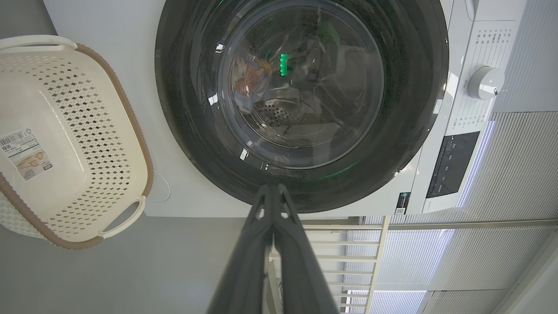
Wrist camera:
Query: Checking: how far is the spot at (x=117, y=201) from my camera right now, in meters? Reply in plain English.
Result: About 0.399 m from the camera.
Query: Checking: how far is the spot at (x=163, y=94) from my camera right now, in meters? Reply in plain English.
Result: About 0.366 m from the camera.
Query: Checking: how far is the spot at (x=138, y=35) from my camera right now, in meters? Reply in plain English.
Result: About 0.355 m from the camera.
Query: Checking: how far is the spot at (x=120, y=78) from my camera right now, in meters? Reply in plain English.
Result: About 0.394 m from the camera.
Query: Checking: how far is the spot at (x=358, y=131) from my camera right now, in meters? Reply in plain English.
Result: About 0.403 m from the camera.
